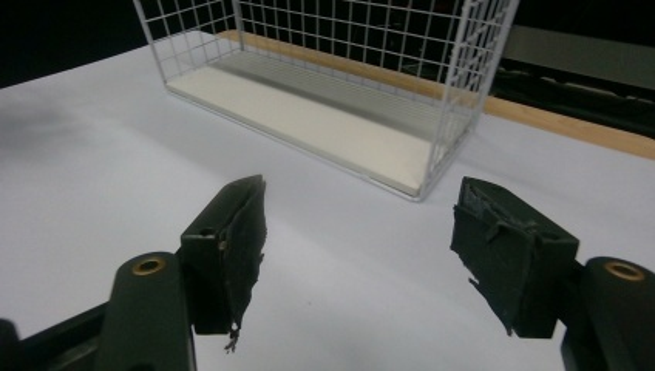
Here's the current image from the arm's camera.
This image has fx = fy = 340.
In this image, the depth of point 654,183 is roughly 33.5 centimeters.
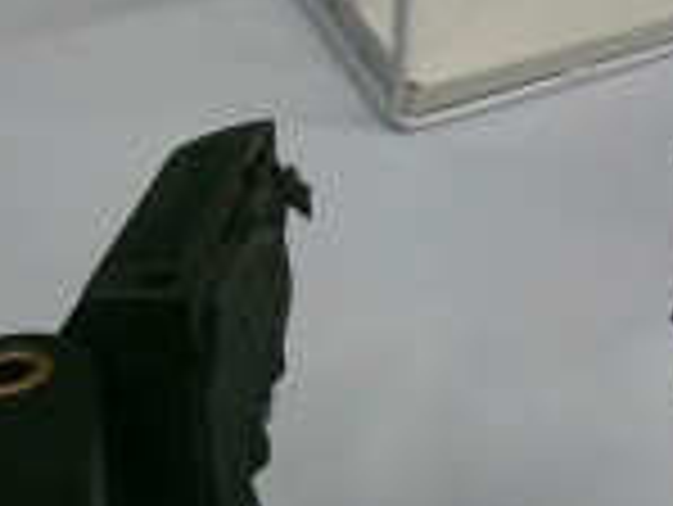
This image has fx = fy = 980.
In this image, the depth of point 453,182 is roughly 25.2 centimeters.
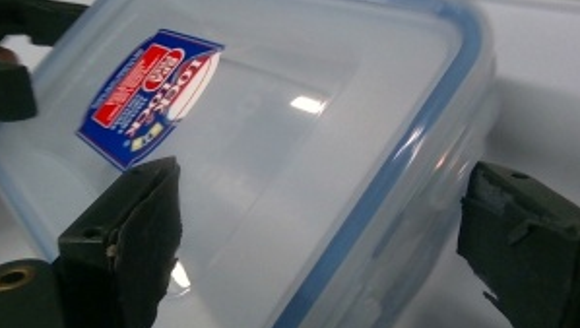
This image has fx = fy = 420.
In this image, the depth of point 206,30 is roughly 15.2 centimeters.
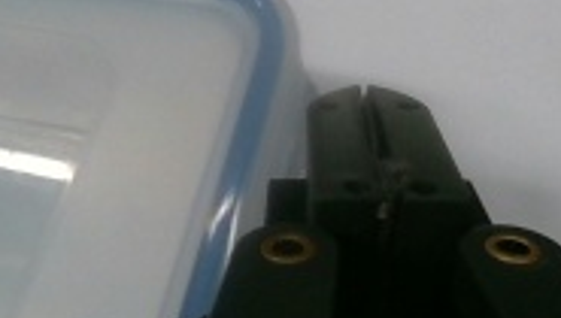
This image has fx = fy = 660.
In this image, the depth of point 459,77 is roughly 18.4 centimeters.
